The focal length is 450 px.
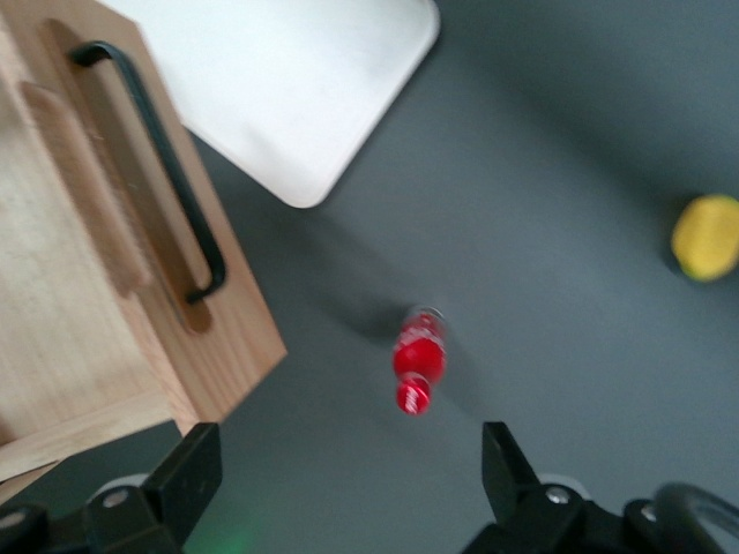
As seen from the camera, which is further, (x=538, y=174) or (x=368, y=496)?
(x=368, y=496)

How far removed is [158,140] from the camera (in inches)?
10.53

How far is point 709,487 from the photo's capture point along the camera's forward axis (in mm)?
536

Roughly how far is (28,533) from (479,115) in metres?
0.491

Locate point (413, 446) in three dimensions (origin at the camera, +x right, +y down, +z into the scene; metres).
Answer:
(0.051, 0.223, 0.585)

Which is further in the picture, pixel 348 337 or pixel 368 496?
pixel 368 496

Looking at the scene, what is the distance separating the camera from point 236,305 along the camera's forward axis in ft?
1.140

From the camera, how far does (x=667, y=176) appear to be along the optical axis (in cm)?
46.8

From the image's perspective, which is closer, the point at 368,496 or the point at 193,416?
the point at 193,416

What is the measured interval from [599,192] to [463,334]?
0.221 m

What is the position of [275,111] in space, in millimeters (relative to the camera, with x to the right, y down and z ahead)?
(-116, -193, 515)

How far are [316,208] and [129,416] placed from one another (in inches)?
11.84

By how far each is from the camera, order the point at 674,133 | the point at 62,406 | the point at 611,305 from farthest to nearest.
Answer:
the point at 611,305 > the point at 674,133 > the point at 62,406

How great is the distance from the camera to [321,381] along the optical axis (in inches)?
23.03

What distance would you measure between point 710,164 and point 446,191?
0.899 feet

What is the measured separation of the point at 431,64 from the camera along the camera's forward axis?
48.0 cm

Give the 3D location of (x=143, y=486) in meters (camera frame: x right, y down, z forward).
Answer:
(-0.057, 0.051, 0.108)

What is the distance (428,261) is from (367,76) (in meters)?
0.219

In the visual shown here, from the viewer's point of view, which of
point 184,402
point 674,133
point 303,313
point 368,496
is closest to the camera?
point 184,402

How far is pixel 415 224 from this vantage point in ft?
1.708

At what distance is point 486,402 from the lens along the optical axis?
1.823 ft

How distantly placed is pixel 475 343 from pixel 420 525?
27.8 cm

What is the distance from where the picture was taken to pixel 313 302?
22.12 inches
